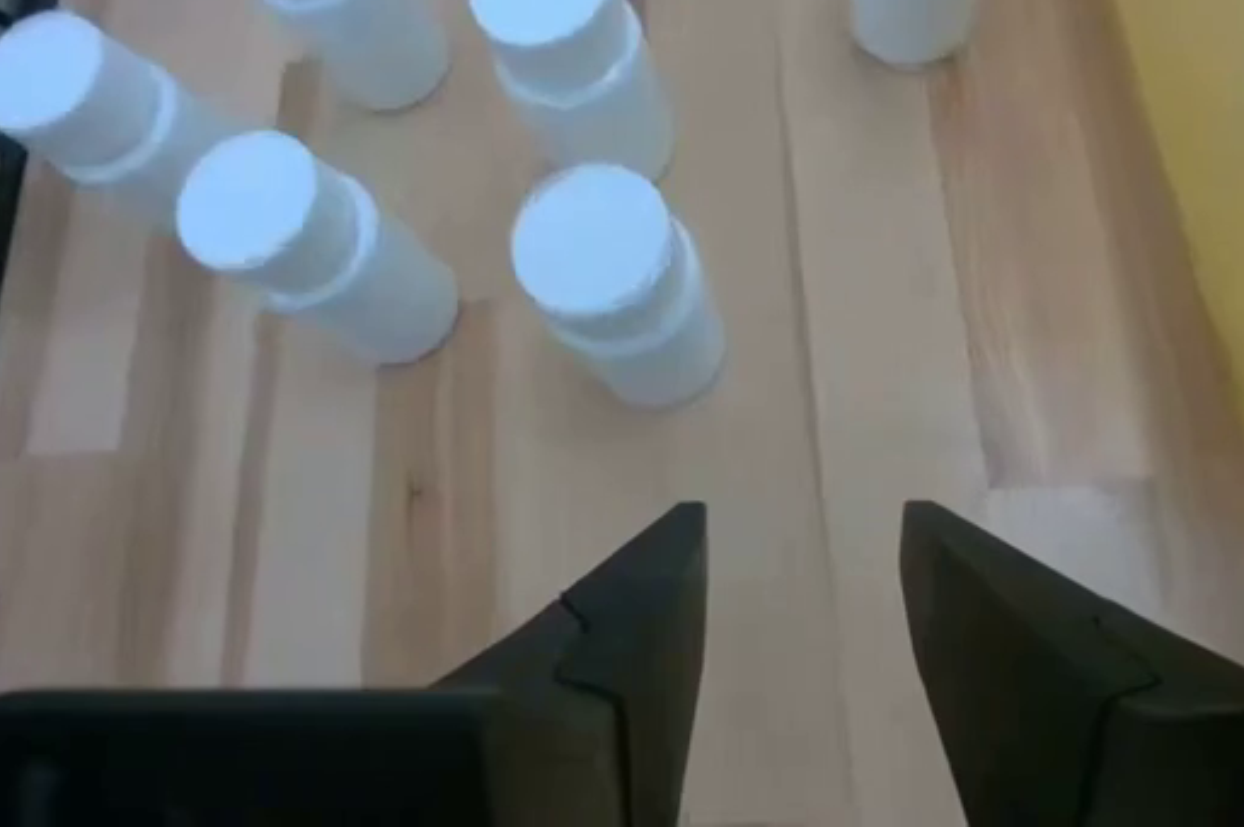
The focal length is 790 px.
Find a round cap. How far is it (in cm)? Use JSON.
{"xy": [262, 214], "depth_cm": 17.8}
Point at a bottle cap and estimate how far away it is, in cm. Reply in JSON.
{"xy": [548, 6], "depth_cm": 18.4}
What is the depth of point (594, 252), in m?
0.165
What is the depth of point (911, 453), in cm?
21.7
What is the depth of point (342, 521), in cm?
23.1
